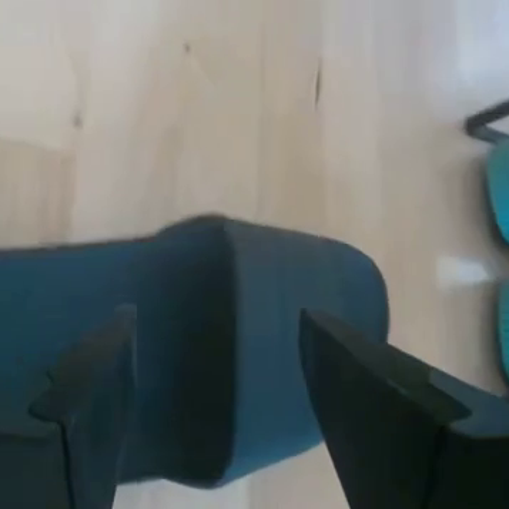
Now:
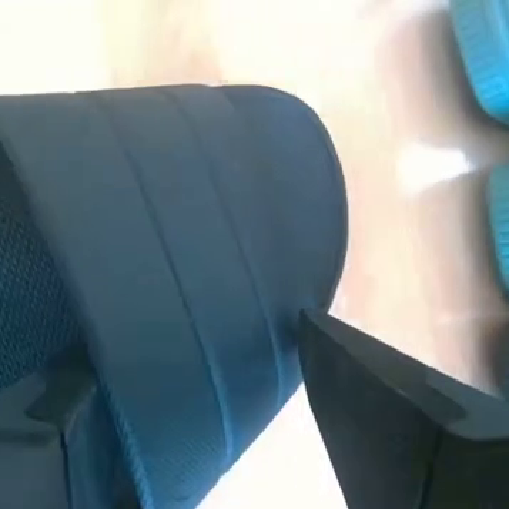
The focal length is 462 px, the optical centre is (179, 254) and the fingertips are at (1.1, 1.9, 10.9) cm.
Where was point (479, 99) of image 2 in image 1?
[501, 228]
